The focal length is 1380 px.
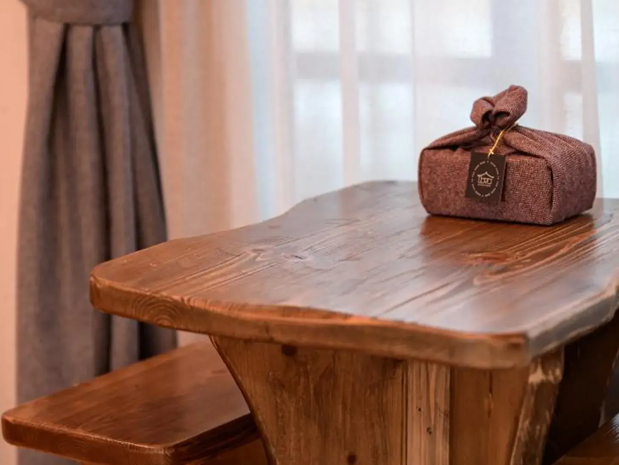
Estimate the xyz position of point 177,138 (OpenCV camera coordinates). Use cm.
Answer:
(-23, -17, 244)

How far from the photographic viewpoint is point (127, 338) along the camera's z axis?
2.45 meters

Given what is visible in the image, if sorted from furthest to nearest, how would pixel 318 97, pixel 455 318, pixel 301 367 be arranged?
pixel 318 97 → pixel 301 367 → pixel 455 318

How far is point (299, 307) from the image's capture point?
1.45m

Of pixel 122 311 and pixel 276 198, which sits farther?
pixel 276 198

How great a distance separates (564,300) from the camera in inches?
57.4

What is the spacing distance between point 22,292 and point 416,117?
0.79 meters

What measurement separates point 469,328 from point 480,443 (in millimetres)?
374

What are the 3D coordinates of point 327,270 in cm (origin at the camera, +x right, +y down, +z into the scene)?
(2, 4, 164)

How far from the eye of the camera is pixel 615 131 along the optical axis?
2.14 meters

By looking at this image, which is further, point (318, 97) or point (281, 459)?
point (318, 97)

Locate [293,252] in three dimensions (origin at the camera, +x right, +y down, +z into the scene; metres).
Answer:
(-0.02, 0.03, 1.74)

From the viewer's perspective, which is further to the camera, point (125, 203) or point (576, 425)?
point (125, 203)

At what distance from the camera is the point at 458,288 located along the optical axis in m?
1.52

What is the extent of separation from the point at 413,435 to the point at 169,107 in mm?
921

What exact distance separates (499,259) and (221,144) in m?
0.88

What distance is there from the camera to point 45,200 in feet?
8.14

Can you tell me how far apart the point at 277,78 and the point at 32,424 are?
29.4 inches

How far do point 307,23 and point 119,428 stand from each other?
0.79 metres

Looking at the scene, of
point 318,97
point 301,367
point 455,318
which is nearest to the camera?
point 455,318

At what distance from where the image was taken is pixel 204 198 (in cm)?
247

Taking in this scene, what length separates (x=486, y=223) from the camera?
191cm

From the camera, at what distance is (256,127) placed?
2411 mm
